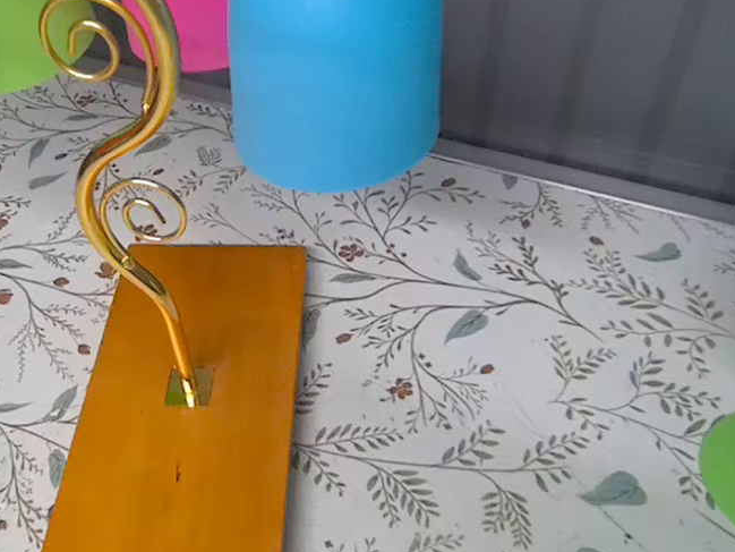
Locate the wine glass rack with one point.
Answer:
(178, 448)

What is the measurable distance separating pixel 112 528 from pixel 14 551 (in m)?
0.063

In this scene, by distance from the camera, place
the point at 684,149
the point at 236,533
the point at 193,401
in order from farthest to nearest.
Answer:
the point at 684,149 > the point at 193,401 > the point at 236,533

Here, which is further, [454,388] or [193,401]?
[454,388]

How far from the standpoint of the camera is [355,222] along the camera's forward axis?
54.2cm

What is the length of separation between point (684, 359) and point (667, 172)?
0.149m

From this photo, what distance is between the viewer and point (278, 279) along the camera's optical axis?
1.555 ft

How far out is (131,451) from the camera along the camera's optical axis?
0.392 m

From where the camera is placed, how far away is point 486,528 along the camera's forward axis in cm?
39.9

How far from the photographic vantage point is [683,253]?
52.4 cm

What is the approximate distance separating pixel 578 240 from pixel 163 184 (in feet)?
0.973

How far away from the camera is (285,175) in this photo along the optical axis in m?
0.286

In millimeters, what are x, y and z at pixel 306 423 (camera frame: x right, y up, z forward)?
(-38, -79, 435)

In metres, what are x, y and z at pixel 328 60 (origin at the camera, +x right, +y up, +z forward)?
(-0.015, 0.067, 0.258)

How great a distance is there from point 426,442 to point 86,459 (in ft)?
0.609

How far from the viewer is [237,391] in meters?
0.419

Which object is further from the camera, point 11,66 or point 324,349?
point 324,349

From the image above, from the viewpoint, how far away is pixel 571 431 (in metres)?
0.438
